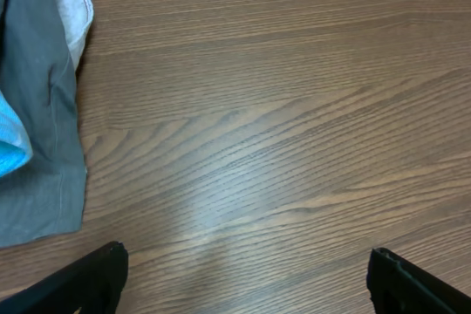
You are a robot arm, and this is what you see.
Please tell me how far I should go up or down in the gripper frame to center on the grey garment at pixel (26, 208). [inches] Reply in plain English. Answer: The up/down move of the end effector in its own frame that lines it up with the grey garment at pixel (26, 208) is 2.2 in down.
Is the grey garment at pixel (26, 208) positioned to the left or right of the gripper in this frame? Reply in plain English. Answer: Relative to the gripper, the grey garment at pixel (26, 208) is on the left.
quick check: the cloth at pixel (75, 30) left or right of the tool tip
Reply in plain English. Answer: To line up with the cloth at pixel (75, 30), the gripper must shift left.
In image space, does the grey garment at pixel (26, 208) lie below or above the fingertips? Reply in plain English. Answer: The grey garment at pixel (26, 208) appears above the fingertips in the photo.
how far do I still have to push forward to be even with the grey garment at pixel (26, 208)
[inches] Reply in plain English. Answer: The approach-axis offset between the TCP and the grey garment at pixel (26, 208) is 4.1 in.
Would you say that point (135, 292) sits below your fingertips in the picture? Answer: Yes.
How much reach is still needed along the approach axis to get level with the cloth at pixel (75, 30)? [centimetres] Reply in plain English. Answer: The fingertips would draw level with the cloth at pixel (75, 30) after a forward move of 22.8 cm.
